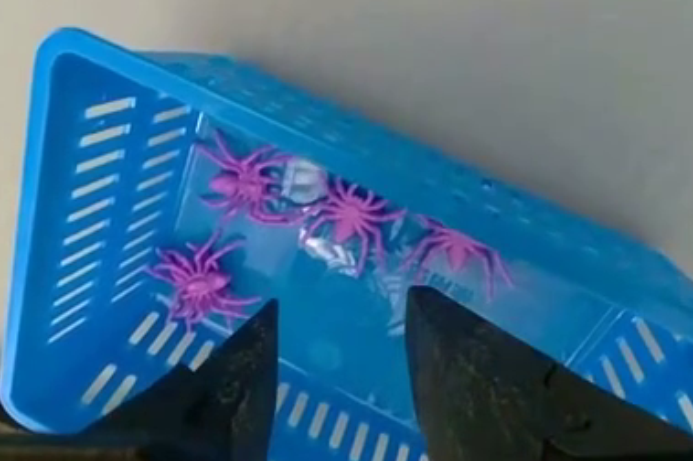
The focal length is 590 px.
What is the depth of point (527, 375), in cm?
7.0
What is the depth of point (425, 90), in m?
0.149
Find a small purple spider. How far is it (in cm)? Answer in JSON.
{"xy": [350, 209], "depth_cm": 16.7}
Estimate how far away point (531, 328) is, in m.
0.166
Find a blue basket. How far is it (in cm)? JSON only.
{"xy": [77, 286], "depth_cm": 16.2}
